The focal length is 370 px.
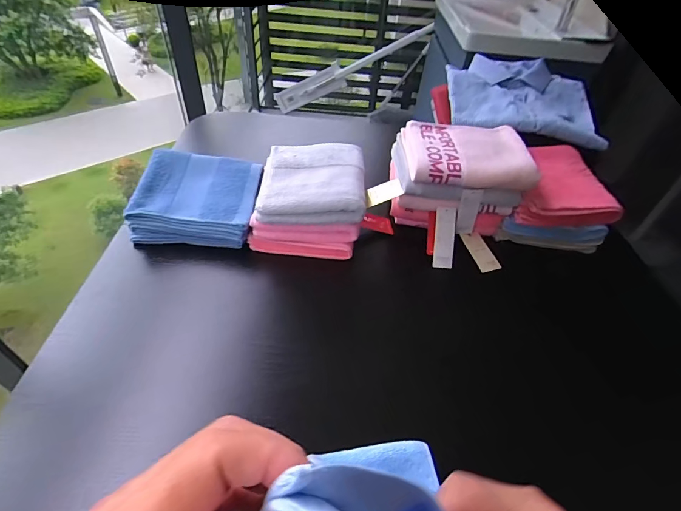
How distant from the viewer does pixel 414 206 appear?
2.032 ft

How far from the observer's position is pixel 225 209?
22.84 inches

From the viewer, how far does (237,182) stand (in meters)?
0.617

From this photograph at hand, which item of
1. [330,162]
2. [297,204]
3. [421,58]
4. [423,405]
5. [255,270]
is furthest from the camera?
[421,58]

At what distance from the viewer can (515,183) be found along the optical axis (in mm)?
543

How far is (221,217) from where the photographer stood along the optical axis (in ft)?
1.874

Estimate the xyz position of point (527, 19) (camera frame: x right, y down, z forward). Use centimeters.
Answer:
(74.2, -93.7, 148.0)

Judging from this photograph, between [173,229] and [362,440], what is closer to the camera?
[173,229]

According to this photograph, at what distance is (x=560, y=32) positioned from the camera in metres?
1.320

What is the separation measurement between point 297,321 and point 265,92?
2.340 m

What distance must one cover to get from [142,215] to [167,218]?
0.034 m

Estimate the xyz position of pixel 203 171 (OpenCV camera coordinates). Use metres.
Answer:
(-0.232, -0.142, 0.629)

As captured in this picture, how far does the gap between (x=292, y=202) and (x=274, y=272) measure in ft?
0.858

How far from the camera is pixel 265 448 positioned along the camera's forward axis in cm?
14.1

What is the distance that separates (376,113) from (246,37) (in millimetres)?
810

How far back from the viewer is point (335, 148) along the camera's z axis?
0.653m

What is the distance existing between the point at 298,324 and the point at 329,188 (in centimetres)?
35.4

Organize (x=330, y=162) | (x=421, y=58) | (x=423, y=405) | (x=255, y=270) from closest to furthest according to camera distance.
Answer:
1. (x=330, y=162)
2. (x=423, y=405)
3. (x=255, y=270)
4. (x=421, y=58)

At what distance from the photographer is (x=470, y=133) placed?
63.4 cm

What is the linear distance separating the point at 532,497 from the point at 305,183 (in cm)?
48.4

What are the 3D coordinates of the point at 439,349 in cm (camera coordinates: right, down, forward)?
(20.5, 19.5, 77.7)

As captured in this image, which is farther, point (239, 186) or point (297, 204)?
point (239, 186)

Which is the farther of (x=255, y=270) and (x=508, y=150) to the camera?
(x=255, y=270)
